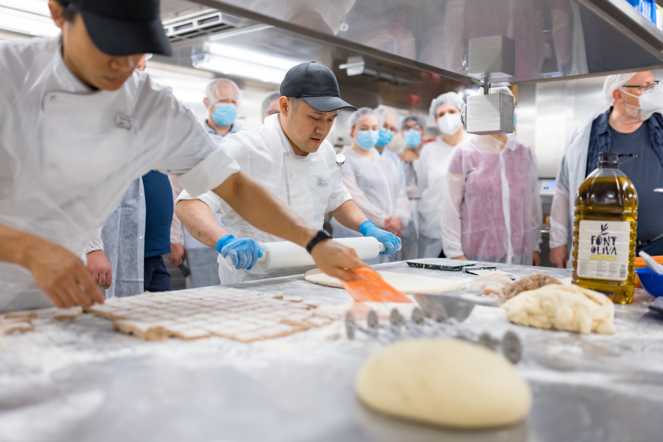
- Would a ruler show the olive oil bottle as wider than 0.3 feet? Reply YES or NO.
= YES
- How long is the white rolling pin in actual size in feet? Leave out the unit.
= 1.4
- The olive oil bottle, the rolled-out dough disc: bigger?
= rolled-out dough disc
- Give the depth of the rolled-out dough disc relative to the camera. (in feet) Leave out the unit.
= 5.9
